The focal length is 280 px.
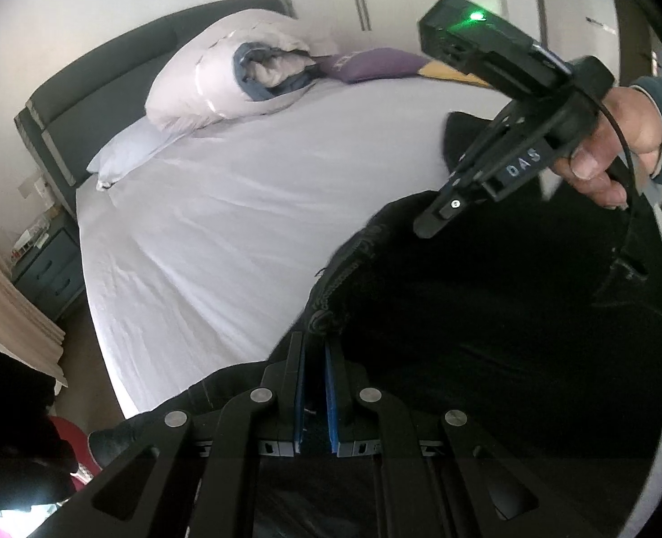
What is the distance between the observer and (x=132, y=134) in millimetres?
919

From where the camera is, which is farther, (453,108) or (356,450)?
(453,108)

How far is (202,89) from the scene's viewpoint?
2.233 ft

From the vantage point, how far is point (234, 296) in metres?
0.294

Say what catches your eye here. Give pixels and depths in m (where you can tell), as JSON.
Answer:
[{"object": "white bed", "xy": [233, 214], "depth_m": 0.404}, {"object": "black pants", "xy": [480, 322]}, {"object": "purple pillow", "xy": [377, 63], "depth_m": 0.845}, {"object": "nightstand", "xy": [48, 268]}, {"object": "rolled duvet", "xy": [242, 83], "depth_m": 0.640}, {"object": "headboard", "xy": [98, 83]}]

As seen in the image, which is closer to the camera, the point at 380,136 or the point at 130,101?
the point at 380,136

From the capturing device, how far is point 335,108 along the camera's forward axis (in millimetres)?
655

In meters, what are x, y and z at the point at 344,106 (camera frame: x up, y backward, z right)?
(0.438, -0.656, 0.042)

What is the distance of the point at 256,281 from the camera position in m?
0.302

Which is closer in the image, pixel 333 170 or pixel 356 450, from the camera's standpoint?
pixel 356 450

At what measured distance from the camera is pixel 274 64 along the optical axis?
0.696 meters

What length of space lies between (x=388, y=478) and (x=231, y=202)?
1.464ft

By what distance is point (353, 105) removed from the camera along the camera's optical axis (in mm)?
652

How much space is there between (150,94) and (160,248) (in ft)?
2.745

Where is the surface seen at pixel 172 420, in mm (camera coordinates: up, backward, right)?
(-45, -62, -46)

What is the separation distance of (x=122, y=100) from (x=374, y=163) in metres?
1.489

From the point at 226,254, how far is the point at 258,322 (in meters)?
0.125

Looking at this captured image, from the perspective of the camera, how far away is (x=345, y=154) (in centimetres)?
45.6
